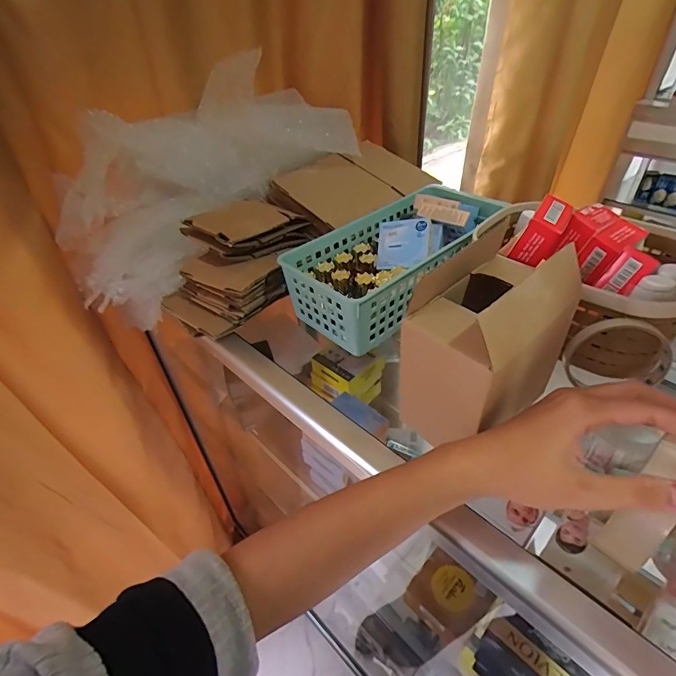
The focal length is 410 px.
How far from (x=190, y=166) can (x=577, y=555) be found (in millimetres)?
691

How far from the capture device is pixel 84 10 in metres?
0.43

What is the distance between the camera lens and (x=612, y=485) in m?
0.23

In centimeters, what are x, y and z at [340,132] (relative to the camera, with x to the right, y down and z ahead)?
(0.4, -31.2, 62.6)

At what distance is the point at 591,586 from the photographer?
0.44 m

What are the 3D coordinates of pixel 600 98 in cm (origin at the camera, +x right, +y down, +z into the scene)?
(73.7, -67.3, 115.9)

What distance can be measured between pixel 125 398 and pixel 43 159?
16.08 inches

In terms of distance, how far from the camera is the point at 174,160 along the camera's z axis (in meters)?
0.57

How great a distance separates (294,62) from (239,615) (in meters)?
0.77

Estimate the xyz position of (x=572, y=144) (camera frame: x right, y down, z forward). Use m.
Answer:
(0.692, -0.572, 1.219)

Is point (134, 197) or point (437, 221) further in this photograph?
point (134, 197)

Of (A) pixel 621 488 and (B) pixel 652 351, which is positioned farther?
(B) pixel 652 351

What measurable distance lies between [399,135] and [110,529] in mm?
917

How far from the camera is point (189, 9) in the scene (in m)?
0.55

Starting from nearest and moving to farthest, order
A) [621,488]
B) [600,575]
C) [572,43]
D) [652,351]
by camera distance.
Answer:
1. [621,488]
2. [652,351]
3. [600,575]
4. [572,43]

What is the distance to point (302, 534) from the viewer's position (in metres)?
0.30

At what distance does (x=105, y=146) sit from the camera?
0.53 m

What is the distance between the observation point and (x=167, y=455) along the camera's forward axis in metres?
0.86

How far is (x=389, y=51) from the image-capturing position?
0.67 metres

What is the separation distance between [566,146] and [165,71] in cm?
113.0

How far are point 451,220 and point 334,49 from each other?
16.52 inches

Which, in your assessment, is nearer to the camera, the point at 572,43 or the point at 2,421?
the point at 2,421

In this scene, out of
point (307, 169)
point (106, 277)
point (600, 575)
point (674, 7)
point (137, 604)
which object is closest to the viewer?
point (137, 604)
